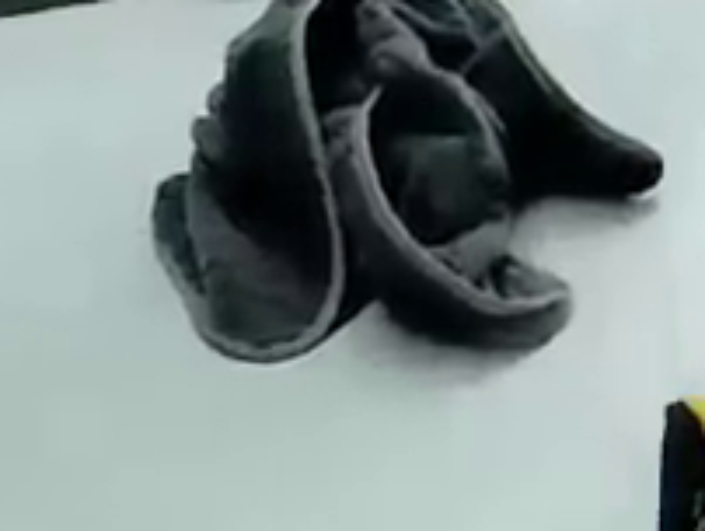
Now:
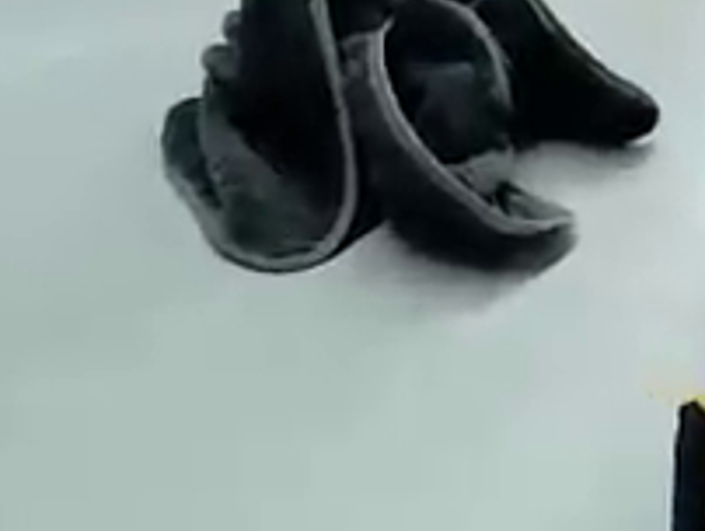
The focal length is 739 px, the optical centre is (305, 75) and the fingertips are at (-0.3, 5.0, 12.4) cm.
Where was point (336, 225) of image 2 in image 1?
[323, 310]
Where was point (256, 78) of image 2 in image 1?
[241, 157]
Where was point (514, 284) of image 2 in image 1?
[508, 362]
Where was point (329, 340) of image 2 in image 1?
[318, 424]
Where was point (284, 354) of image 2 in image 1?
[272, 440]
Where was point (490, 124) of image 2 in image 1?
[483, 194]
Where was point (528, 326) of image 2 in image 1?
[523, 403]
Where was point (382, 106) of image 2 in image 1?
[364, 188]
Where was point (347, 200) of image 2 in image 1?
[334, 283]
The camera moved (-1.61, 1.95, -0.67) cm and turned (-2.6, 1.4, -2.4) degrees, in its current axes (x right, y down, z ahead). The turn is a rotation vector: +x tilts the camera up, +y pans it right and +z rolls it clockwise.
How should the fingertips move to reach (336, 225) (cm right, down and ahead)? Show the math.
Match in image 1: (323, 310)
Lens distortion: too large to triangulate
Depth by eye ≈ 31.2 cm
Right of the camera = (x − centre x) × depth / focal length = (336 − 305) × 31.2 / 739 = 1.3 cm
Down from the camera = (y − centre y) × depth / focal length = (225 − 75) × 31.2 / 739 = 6.3 cm
From the fingertips = (right, down, depth) − fingertips = (1.3, 6.3, 31.2) − (-0.3, 5.0, 12.4) = (1.6, 1.3, 18.8) cm
Is that point where the fingertips would close? no
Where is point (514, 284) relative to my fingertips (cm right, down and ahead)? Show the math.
Match in image 1: (508, 362)
Lens distortion: too large to triangulate
Depth by eye ≈ 28.8 cm
Right of the camera ≈ 8.7 cm
Down from the camera ≈ 8.6 cm
From the fingertips = (right, down, depth) − fingertips = (8.7, 8.6, 28.8) − (-0.3, 5.0, 12.4) = (9.0, 3.6, 16.4) cm
Is that point where the fingertips would close? no
